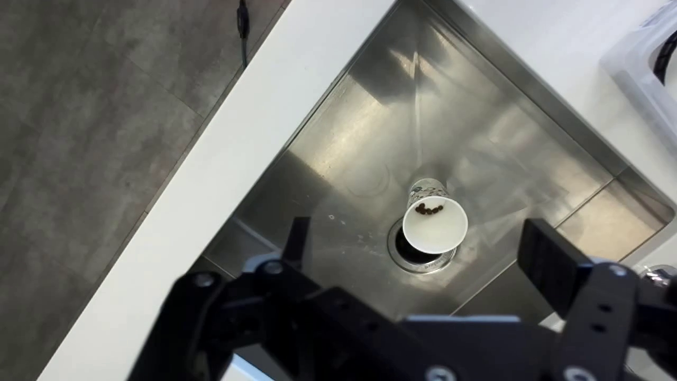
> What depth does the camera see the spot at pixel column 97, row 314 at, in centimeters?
around 58.6 centimeters
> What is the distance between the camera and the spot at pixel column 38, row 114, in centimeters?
around 160.0 centimeters
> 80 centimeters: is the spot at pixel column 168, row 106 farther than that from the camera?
yep
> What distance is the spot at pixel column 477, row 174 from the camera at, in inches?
around 24.8 inches
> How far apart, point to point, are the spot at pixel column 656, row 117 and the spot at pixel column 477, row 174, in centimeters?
around 26.4 centimeters
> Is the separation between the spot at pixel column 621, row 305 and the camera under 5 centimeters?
nope
